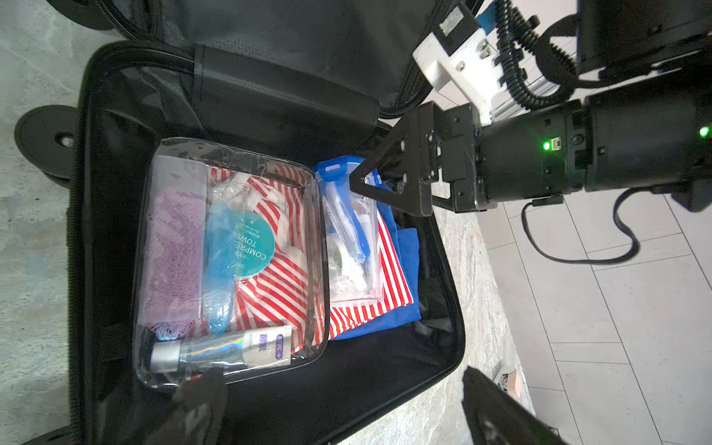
lateral correction for the red-and-white striped cloth at column 362, row 312: Right
depth to the small zip bag at column 347, row 231: 29 cm
side offset the folded blue cloth at column 412, row 260: Right 10 cm
